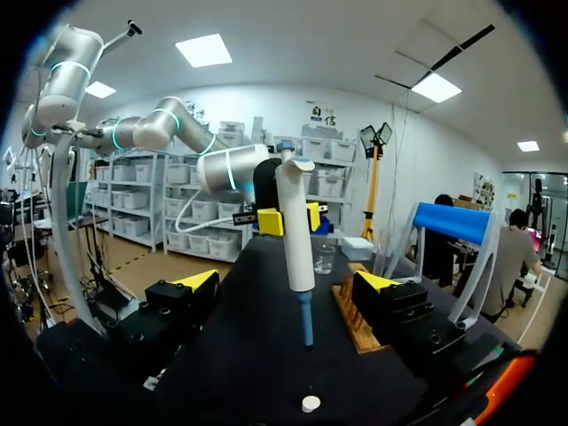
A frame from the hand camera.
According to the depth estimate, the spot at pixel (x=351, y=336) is 0.3 meters from the camera.
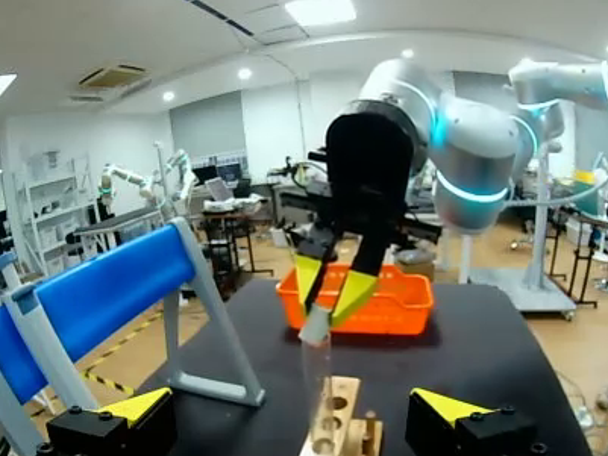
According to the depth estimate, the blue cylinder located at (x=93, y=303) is 0.2 meters from the camera.
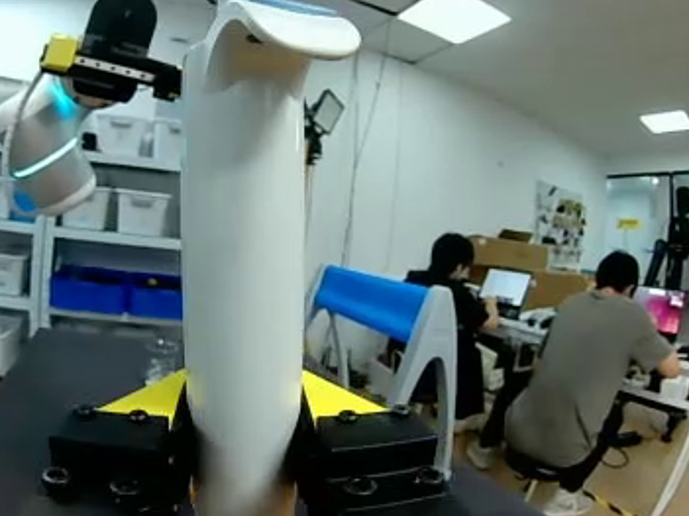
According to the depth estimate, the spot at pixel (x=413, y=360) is 0.4 meters from the camera.
